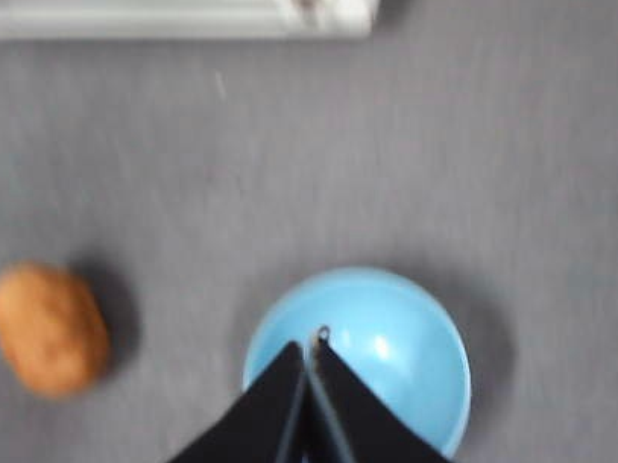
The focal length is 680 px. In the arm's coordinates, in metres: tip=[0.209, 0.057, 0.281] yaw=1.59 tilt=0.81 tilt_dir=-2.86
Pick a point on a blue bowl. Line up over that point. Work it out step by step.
Blue bowl: pixel (394, 333)
Going straight down, the gripper lands at: (436, 460)
Gap right in the image ≈ -0.018 m
Gap up in the image ≈ 0.067 m
Image right, in the arm's axes = (cos(yaw), sin(yaw)) = (cos(1.59), sin(1.59)) = (-0.019, 1.000)
Image up, in the arm's axes = (-sin(yaw), cos(yaw)) = (-1.000, -0.019)
Move = gap right × image right + gap up × image up = -0.018 × (-0.019, 1.000) + 0.067 × (-1.000, -0.019) = (-0.067, -0.019) m
Target = tip + move = (0.209, 0.057) + (-0.067, -0.019) = (0.142, 0.038) m
Length of the move = √((-0.067)² + (-0.019)²) = 0.070 m
Already lined up (within 0.02 m)? 0.070 ≥ 0.02, so no
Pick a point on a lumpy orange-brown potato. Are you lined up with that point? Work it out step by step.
Lumpy orange-brown potato: pixel (52, 333)
Going straight down, the gripper lands at: (436, 460)
Gap right in the image ≈ -0.225 m
Gap up in the image ≈ 0.072 m
Image right, in the arm's axes = (cos(yaw), sin(yaw)) = (cos(1.59), sin(1.59)) = (-0.019, 1.000)
Image up, in the arm's axes = (-sin(yaw), cos(yaw)) = (-1.000, -0.019)
Move = gap right × image right + gap up × image up = -0.225 × (-0.019, 1.000) + 0.072 × (-1.000, -0.019) = (-0.068, -0.226) m
Target = tip + move = (0.209, 0.057) + (-0.068, -0.226) = (0.141, -0.169) m
Length of the move = √((-0.068)² + (-0.226)²) = 0.236 m
Lined up (within 0.02 m)? 0.236 ≥ 0.02, so no
